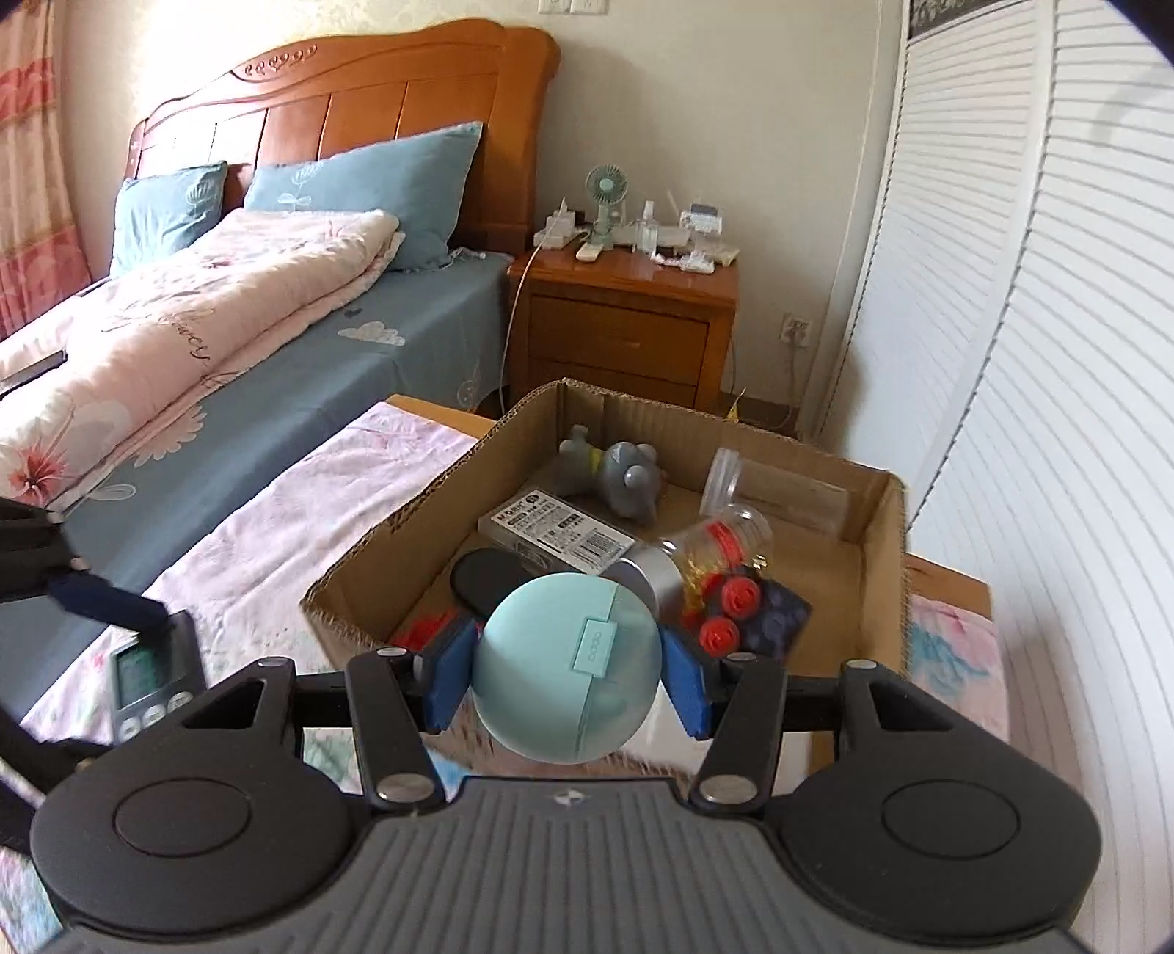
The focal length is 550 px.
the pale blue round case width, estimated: 44 millimetres
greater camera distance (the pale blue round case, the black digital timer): the black digital timer
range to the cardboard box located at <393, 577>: 270 millimetres
